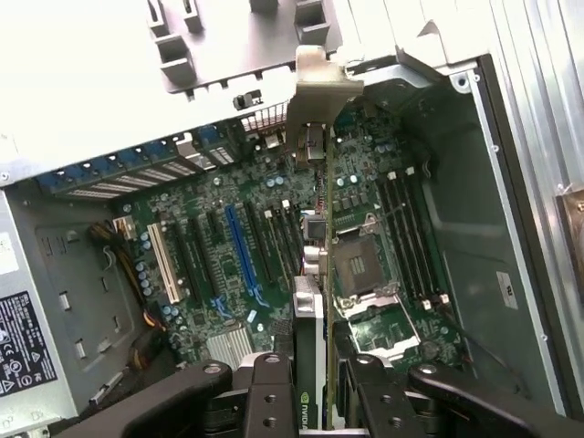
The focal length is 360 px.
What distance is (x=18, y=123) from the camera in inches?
15.38

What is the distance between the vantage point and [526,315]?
272mm

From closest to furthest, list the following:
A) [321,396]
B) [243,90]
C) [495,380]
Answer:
[321,396], [243,90], [495,380]

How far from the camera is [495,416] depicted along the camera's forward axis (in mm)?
81

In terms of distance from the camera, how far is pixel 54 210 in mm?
284

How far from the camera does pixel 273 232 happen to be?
36.2cm

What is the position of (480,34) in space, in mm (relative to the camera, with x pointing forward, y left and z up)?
(242, -129, 129)

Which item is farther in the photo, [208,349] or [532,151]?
[532,151]

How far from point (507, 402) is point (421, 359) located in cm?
34.6

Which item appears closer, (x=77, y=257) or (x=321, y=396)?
(x=321, y=396)

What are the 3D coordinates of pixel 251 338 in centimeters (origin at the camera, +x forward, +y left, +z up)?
(39.0, 4.3, -12.4)

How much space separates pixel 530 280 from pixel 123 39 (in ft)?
1.493

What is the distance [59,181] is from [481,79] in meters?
0.314

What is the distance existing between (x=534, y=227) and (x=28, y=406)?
36.8cm

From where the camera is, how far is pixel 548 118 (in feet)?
1.401

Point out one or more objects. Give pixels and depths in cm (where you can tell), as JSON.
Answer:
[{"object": "gpu", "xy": [316, 229]}, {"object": "motherboard", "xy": [192, 201], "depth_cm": 38.5}, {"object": "CPU socket", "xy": [357, 264], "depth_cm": 39.2}]

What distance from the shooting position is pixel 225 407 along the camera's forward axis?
0.096 meters

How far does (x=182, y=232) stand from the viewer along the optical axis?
385 mm
